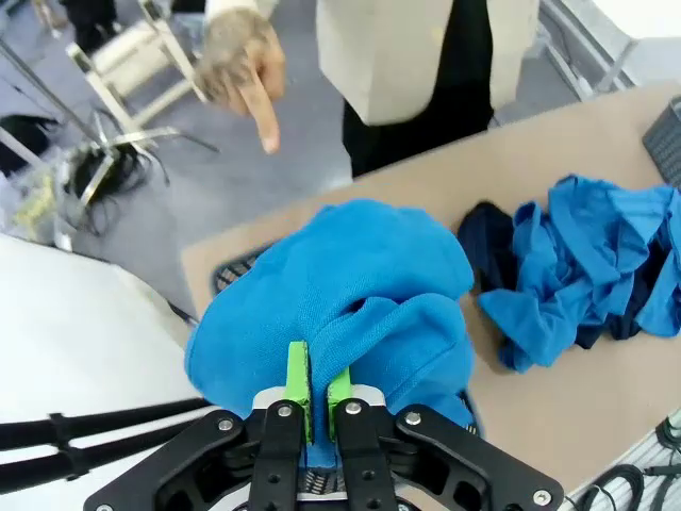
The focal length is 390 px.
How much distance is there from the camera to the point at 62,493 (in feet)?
1.382

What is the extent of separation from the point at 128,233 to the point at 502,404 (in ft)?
5.369

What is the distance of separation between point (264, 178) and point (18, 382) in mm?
1230

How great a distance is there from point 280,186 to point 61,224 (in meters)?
1.070

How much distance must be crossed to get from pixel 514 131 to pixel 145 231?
1516 millimetres

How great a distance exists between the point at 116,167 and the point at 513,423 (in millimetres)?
1885

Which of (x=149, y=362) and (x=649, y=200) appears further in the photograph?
(x=149, y=362)

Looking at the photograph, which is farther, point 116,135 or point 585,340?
point 116,135

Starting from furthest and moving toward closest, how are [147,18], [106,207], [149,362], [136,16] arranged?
[136,16] → [106,207] → [147,18] → [149,362]

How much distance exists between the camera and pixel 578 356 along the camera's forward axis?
19.30 inches

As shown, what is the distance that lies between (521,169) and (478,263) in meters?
0.209

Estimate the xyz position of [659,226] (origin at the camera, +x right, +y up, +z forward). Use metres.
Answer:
(0.463, 0.047, 0.421)

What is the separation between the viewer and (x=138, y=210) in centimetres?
159.3

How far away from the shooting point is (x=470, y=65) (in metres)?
0.592

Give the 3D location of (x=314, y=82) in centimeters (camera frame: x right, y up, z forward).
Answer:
(-11.8, 82.5, 168.3)

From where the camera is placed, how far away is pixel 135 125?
159.3cm

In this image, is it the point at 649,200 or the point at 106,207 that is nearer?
the point at 649,200

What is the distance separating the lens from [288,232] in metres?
0.564

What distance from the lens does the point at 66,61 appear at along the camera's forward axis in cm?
197.2

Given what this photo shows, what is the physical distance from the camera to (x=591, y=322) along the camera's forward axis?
450 mm

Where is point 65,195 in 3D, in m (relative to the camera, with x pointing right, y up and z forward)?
(-1.359, 0.313, 1.559)

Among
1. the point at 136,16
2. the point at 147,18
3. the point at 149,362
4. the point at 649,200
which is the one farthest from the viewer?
the point at 136,16

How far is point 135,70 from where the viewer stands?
1.507 metres
